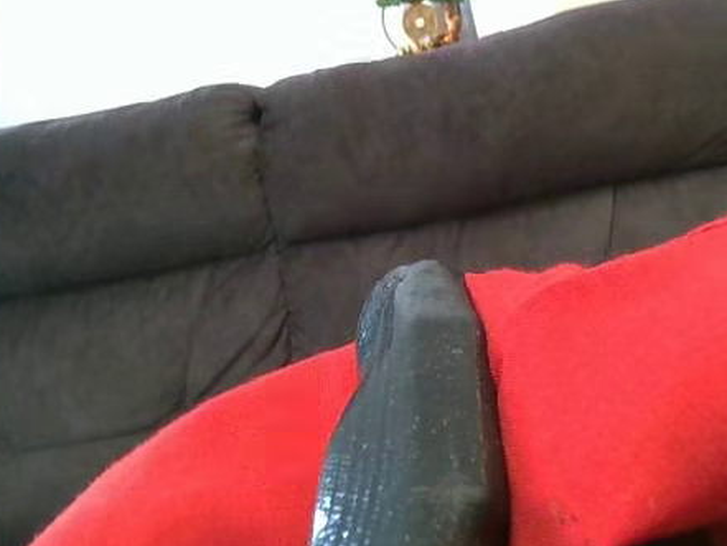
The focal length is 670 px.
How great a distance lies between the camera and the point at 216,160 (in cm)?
80.5

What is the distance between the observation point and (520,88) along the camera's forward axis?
0.702 meters

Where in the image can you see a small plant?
(426,15)

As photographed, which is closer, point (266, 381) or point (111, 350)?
point (266, 381)

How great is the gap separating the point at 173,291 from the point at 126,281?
6.3 cm

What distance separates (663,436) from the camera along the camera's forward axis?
51 mm

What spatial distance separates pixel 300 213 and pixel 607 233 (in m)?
0.355

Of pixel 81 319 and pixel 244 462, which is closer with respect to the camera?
pixel 244 462

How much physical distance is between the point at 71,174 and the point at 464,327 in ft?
2.781

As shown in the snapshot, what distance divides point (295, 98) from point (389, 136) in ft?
0.432

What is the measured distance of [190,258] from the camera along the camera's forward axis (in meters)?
0.838

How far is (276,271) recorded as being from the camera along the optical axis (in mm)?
829

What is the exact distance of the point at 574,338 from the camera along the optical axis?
2.43 inches

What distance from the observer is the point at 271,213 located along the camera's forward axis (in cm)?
81.4

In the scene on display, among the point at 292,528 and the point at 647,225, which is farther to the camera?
the point at 647,225

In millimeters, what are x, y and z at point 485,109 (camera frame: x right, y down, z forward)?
(131, -178, 712)

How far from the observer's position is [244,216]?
81.6 cm

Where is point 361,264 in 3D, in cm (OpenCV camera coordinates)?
(-0.2, -1.1, 79.0)
